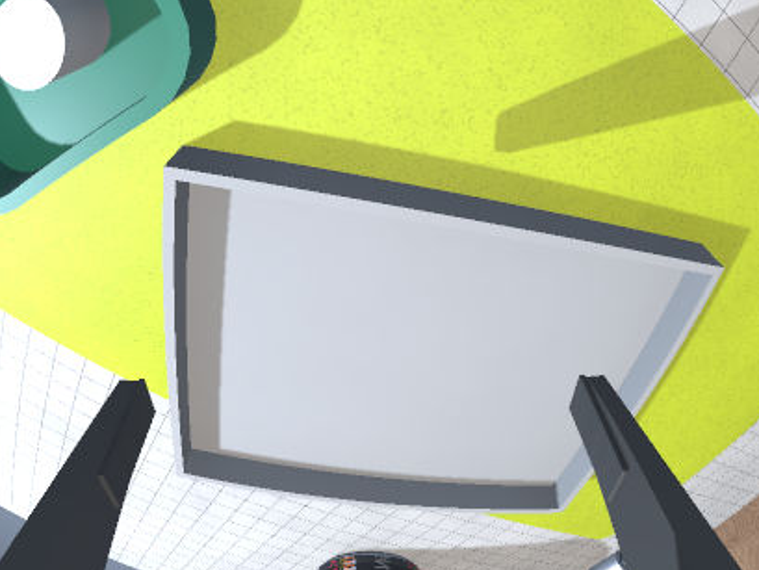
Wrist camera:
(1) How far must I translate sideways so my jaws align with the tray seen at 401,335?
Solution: right 1.6 cm
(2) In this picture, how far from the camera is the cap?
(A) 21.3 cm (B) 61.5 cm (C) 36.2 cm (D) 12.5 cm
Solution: (D) 12.5 cm
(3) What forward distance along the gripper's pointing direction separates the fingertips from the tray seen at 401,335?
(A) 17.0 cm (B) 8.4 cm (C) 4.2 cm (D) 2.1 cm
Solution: (B) 8.4 cm
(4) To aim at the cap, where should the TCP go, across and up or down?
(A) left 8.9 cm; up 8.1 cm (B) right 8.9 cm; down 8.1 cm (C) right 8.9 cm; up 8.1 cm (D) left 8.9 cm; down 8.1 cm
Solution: (A) left 8.9 cm; up 8.1 cm
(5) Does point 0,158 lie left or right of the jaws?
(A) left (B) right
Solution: (A) left
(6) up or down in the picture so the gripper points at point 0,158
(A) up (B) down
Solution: (A) up
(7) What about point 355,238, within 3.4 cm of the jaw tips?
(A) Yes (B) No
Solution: (B) No
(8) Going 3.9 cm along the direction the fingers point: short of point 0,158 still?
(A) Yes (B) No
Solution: (A) Yes
